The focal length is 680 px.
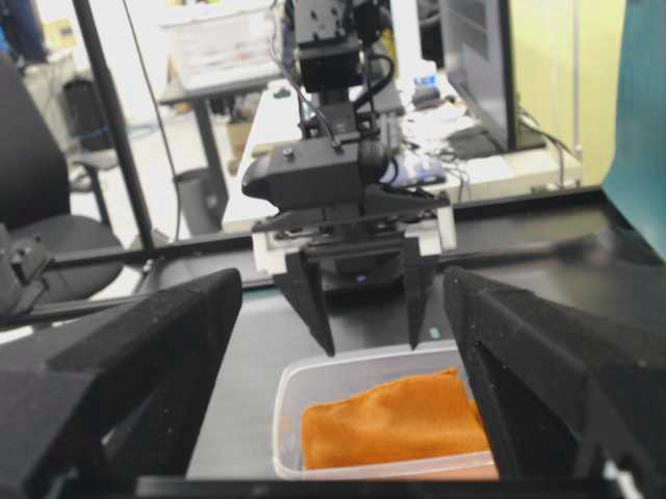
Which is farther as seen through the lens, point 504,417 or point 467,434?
point 467,434

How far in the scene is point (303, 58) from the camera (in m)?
0.527

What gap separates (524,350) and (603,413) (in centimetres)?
2.5

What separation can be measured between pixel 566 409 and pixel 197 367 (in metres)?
0.071

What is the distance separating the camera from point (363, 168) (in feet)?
1.611

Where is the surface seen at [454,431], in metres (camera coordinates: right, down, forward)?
(0.092, 0.127, 0.497)

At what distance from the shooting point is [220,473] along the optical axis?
0.560 meters

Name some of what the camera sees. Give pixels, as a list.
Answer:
- orange towel [395, 426]

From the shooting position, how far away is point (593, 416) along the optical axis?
0.081 metres

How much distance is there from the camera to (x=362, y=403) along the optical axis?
0.525 m

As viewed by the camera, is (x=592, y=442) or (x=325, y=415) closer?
(x=592, y=442)

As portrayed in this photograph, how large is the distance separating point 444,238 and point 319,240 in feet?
0.305

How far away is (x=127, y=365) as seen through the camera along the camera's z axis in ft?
0.302

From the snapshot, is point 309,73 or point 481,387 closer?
point 481,387

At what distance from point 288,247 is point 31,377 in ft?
1.365

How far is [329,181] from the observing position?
477 millimetres

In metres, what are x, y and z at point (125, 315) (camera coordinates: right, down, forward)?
(-0.033, 0.009, 0.111)

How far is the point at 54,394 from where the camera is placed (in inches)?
3.19
